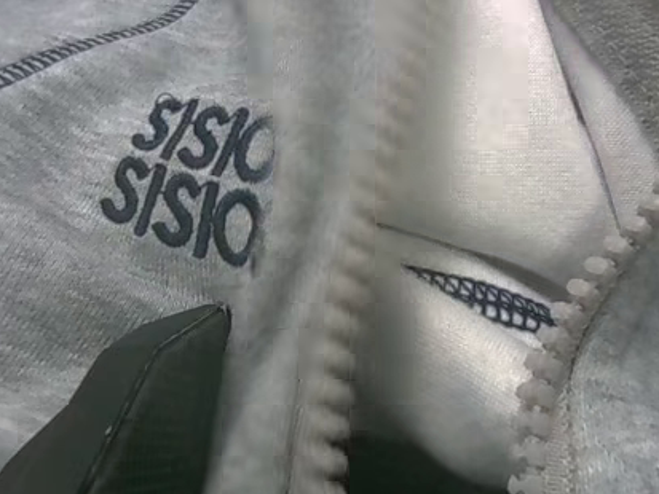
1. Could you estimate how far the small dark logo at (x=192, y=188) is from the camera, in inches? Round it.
Estimated at 4 inches.
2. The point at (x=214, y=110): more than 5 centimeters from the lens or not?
Yes.
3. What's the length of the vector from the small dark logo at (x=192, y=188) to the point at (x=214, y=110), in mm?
Looks like 13 millimeters.
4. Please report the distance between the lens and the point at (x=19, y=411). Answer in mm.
Roughly 91 millimeters from the viewpoint.
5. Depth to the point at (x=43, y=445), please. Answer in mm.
About 64 millimeters.
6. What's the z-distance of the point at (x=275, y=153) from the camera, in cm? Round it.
Approximately 10 centimeters.
